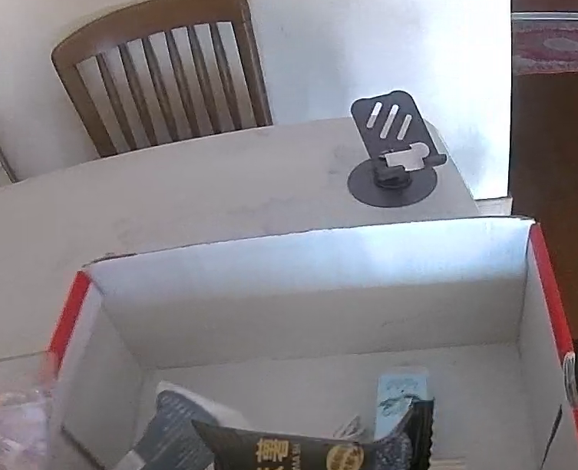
Is there a light blue sachet in view? Reply YES or NO.
YES
Locate the phone stand and estimate the distance from the camera (m).
(x=394, y=154), 0.482 meters
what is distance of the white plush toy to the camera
not in frame
